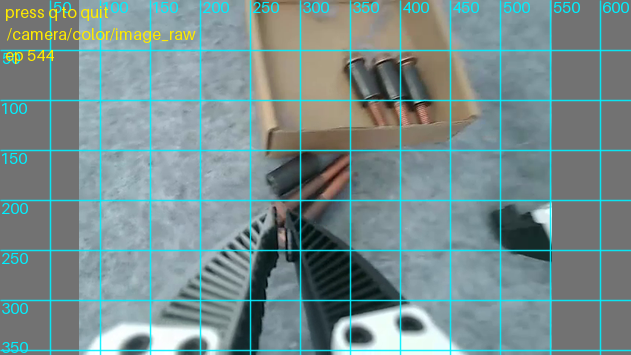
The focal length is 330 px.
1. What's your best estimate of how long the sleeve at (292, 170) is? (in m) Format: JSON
{"value_m": 0.040}
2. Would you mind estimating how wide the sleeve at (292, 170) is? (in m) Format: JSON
{"value_m": 0.018}
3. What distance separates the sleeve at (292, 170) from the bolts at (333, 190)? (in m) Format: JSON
{"value_m": 0.031}
